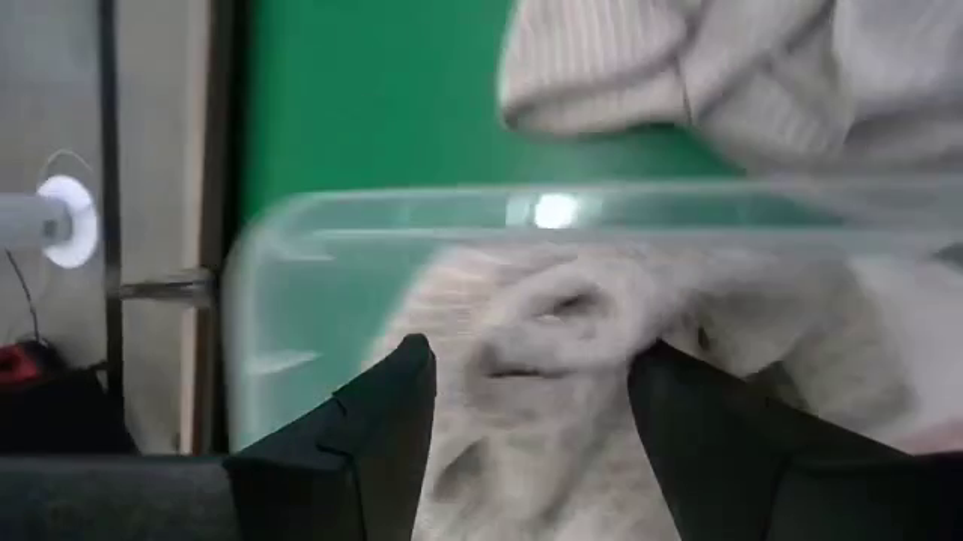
> To get my fingers lined up with the pale grey waffle-weave towel @ column 814, row 83, which way and how far do I move sideways? (in inches)
4.5 to the right
> How far forward along the gripper's axis does the pale grey waffle-weave towel @ column 814, row 83 sit relative to the gripper's fingertips? (in inches) Leave out the unit.
4.0
> Quick one: in the hand's frame, is the pale grey waffle-weave towel @ column 814, row 83 up or down from the tool line, and how far? (in inches)
2.4 up
